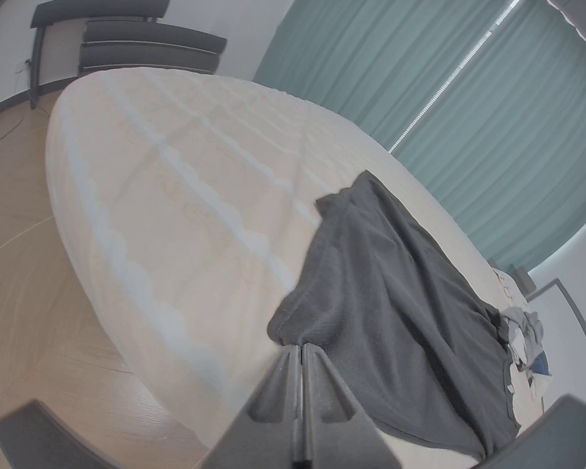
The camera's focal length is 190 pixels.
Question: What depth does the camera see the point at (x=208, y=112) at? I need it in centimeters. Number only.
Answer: 23.3

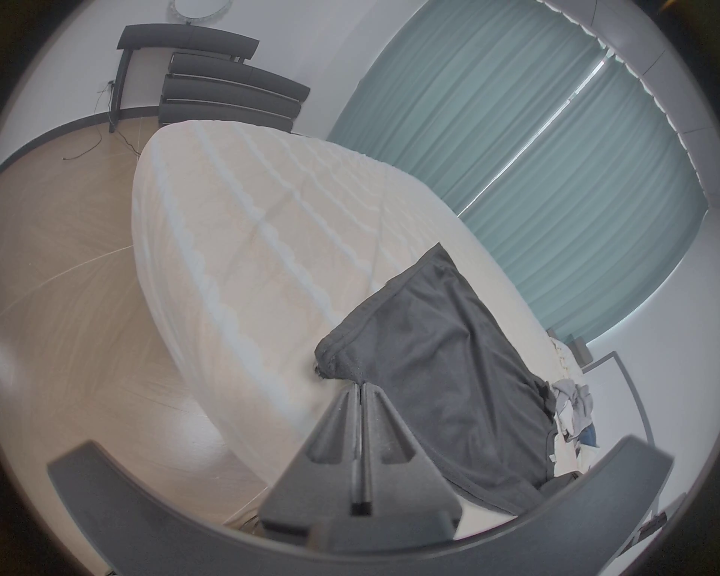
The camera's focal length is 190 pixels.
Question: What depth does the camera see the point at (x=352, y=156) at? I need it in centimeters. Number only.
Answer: 52.3

